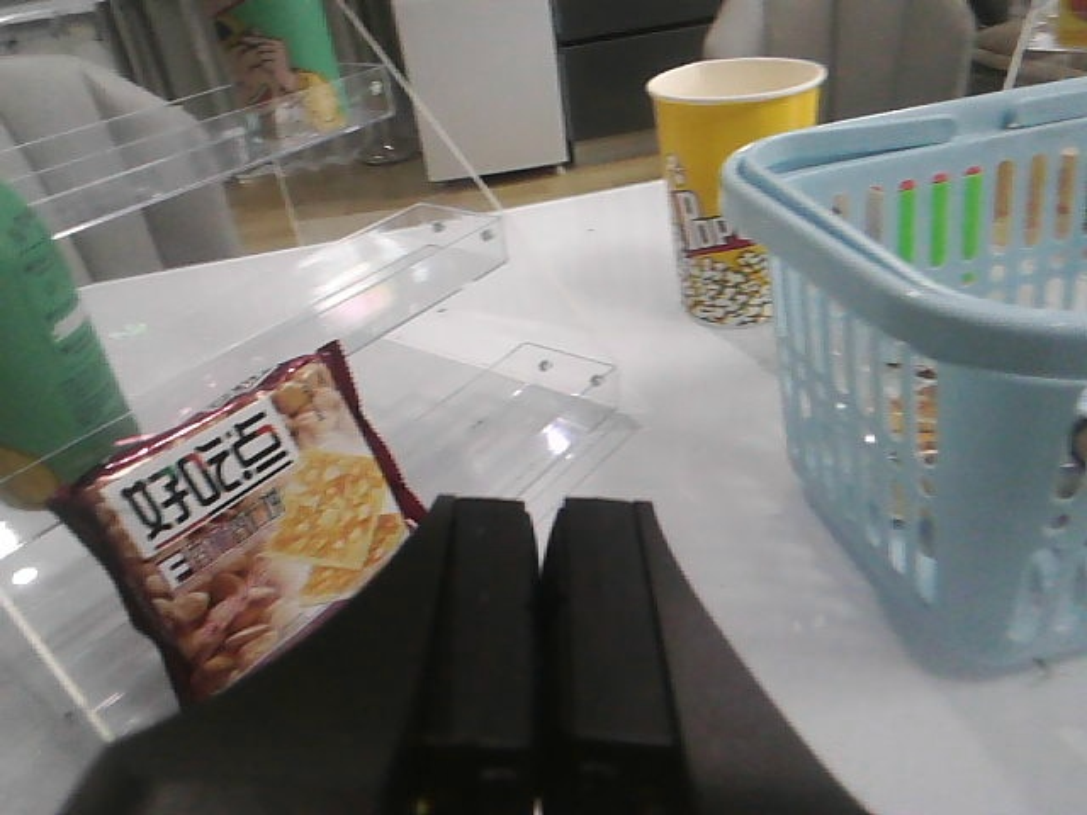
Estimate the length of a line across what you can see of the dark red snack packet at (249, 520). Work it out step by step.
Actual size ≈ 13.7 cm
Opposite edges: (122, 601), (379, 439)
Size in pixels = √((379 − 122)² + (601 − 439)²) = 304 px
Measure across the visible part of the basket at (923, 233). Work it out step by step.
Actual size ≈ 25.8 cm
Opposite edges: (904, 111), (904, 634)
Size in pixels = 634 − 111 = 523 px
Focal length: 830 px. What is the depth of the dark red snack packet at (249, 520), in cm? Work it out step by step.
Depth = focal length × actual size ÷ size in pixels = 830 × 13.7 ÷ 304 = 37.4 cm
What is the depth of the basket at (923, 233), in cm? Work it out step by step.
Depth = focal length × actual size ÷ size in pixels = 830 × 25.8 ÷ 523 = 40.9 cm
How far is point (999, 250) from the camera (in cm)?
46.7
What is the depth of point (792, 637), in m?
0.384
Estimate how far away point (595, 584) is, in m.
0.093
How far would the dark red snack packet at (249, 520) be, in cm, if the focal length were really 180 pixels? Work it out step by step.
Depth = focal length × actual size ÷ size in pixels = 180 × 13.7 ÷ 304 = 8.1 cm
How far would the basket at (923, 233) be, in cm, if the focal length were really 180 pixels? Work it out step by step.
Depth = focal length × actual size ÷ size in pixels = 180 × 25.8 ÷ 523 = 8.9 cm
